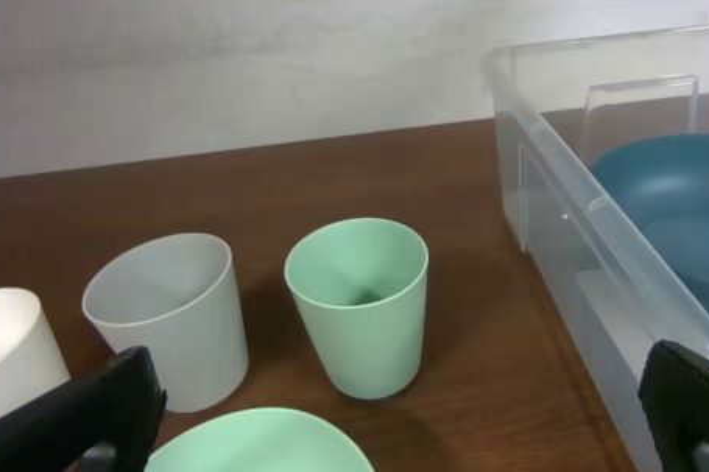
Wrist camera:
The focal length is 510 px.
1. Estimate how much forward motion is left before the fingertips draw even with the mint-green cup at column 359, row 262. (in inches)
Roughly 7.6 in ahead of the tips.
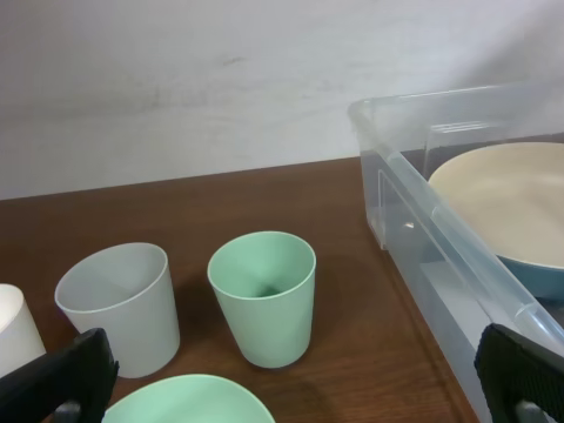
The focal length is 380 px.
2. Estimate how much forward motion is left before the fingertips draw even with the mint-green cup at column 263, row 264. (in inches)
Roughly 7.6 in ahead of the tips.
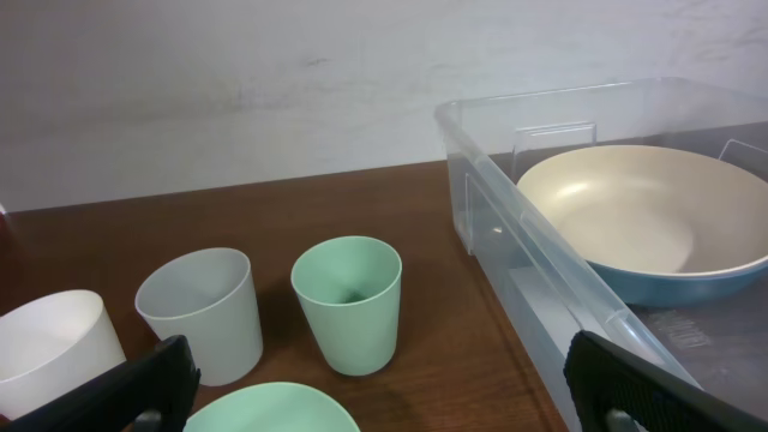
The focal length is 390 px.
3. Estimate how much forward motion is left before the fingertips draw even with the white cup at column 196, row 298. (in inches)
Roughly 7.1 in ahead of the tips.
